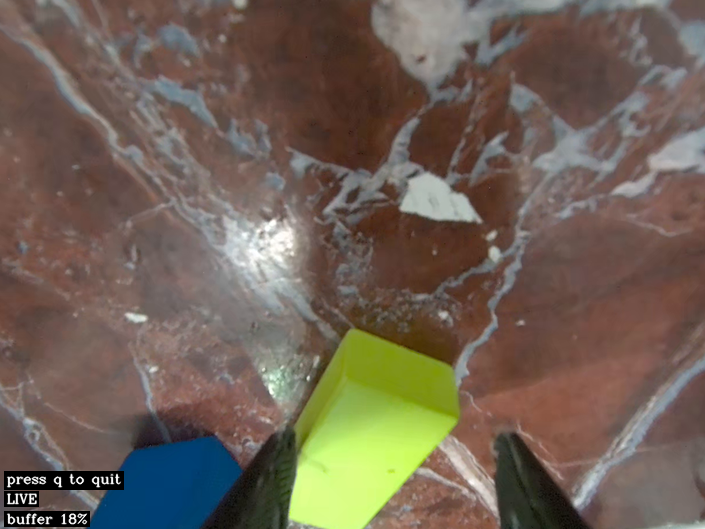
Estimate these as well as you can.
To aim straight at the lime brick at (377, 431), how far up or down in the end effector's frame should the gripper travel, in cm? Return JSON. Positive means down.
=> {"down_cm": -0.6}
